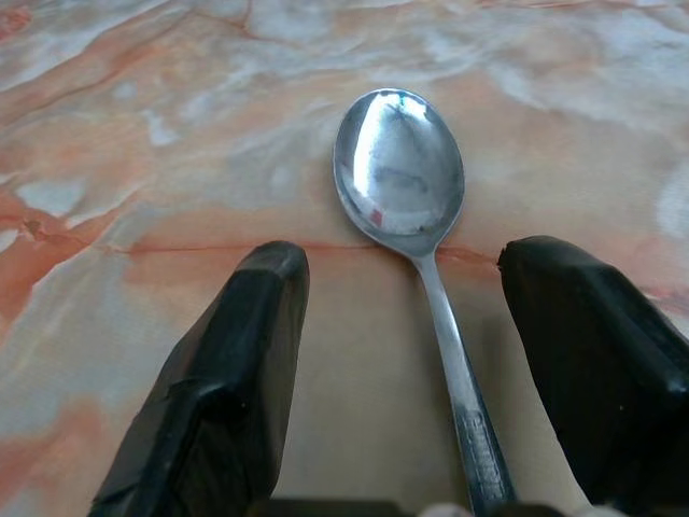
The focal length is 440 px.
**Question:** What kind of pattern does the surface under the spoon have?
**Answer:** A marble-like pattern with veins

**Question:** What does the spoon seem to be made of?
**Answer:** Shiny metal

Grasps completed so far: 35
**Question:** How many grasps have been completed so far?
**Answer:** So far, 35 grasps have been completed.

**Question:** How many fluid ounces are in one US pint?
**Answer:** 16 fluid ounces

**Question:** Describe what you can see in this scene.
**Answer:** A shiny silver spoon lies on an orange, white and grey marbled surface, with its bowl pointing away from the camera. Two black gripper fingers reach in from the bottom, one on each side of the spoon's handle.

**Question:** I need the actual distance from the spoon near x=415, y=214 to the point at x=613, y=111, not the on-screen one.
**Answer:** about 86 mm

